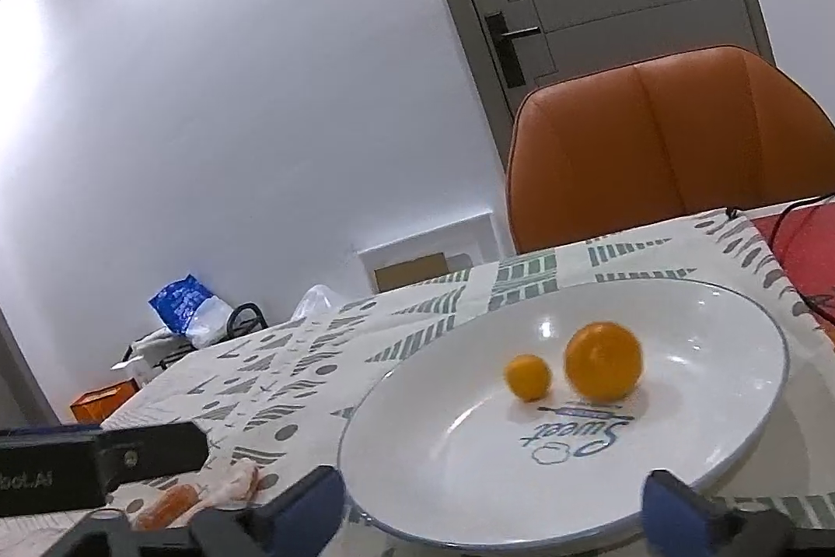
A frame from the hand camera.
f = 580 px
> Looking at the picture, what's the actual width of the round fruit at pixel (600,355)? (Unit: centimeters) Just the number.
3.9
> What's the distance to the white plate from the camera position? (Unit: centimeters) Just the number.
28.7
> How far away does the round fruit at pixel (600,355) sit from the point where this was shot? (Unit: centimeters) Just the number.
27.8
